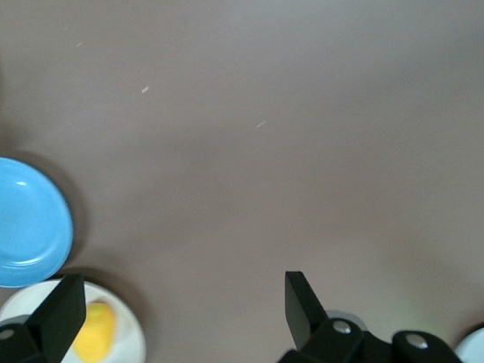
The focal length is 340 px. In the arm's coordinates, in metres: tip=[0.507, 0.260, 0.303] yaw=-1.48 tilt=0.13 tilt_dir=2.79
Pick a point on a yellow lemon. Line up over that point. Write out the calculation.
Yellow lemon: pixel (93, 341)
Going straight down, the gripper lands at: (209, 145)
Offset right in the picture ≈ -0.162 m
Offset up in the picture ≈ -0.267 m
Picture right, in the arm's axes = (cos(yaw), sin(yaw)) = (cos(-1.48), sin(-1.48)) = (0.091, -0.996)
Picture up, in the arm's axes = (-sin(yaw), cos(yaw)) = (0.996, 0.091)
Move = offset right × picture right + offset up × picture up = -0.162 × (0.091, -0.996) + (-0.267) × (0.996, 0.091) = (-0.281, 0.137) m
Goal = tip + move = (0.507, 0.260) + (-0.281, 0.137) = (0.226, 0.397) m
Length of the move = √((-0.281)² + 0.137²) = 0.313 m
Lined up before the move (within 0.02 m)? 0.313 ≥ 0.02, so no
